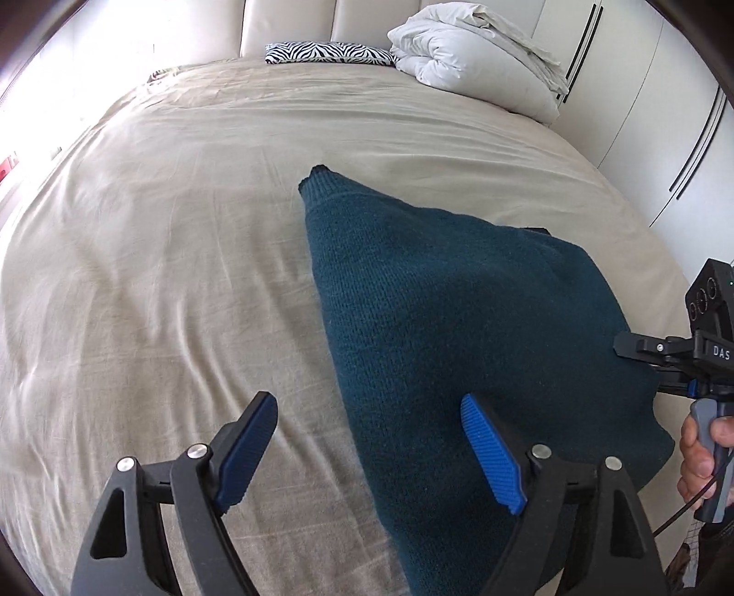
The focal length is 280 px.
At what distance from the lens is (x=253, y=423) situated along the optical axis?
84 mm

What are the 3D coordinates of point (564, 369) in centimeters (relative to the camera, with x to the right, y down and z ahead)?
(11.8, 3.2, 13.6)

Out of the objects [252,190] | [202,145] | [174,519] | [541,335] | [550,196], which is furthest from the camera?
[550,196]

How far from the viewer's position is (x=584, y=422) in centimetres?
12.1

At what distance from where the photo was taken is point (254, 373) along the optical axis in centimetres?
12.7

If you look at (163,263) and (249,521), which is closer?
(249,521)

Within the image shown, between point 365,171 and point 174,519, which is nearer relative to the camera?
point 174,519

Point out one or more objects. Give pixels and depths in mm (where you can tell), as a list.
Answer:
- folded white duvet (477, 60)
- zebra-print pillow (328, 52)
- beige bedsheet (174, 275): 146 mm
- dark teal knitted sweater (463, 321): 131 mm

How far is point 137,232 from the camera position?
15.9 centimetres

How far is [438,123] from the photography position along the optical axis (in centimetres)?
40.3

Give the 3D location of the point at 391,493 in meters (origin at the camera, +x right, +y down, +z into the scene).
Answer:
(0.010, 0.072, 0.098)

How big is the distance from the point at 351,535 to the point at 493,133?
25.68 inches

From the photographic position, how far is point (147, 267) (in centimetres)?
14.5

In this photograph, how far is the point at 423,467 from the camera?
0.328ft

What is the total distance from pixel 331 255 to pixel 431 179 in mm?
177

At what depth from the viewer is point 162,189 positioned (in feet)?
0.625

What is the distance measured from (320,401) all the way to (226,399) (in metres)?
0.046

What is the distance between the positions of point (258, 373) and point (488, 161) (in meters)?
0.392
